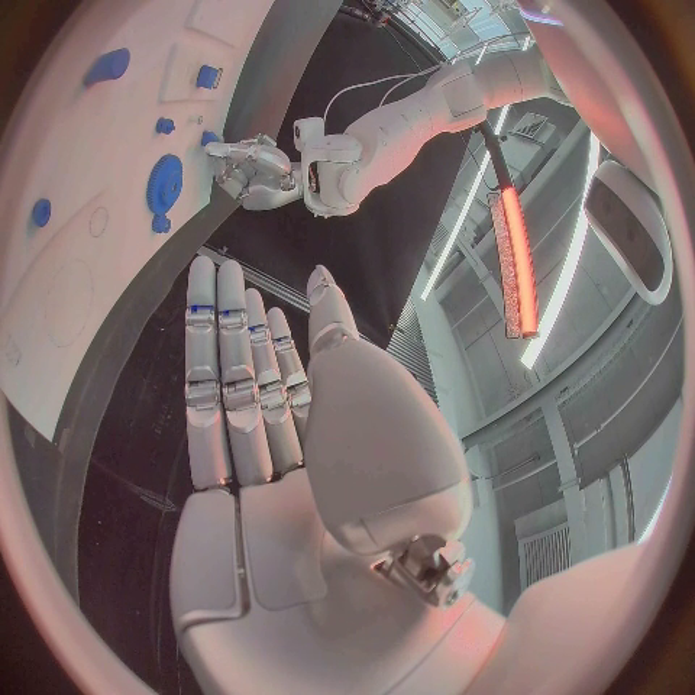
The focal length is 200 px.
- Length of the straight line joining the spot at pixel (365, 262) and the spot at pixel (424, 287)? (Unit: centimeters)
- 174.5 centimeters.
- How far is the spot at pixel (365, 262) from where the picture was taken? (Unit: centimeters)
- 126.8 centimeters.
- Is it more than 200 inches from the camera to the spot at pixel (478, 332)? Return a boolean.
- False
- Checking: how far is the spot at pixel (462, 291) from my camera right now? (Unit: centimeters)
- 276.2 centimeters.
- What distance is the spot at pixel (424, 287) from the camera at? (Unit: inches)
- 103.9 inches.
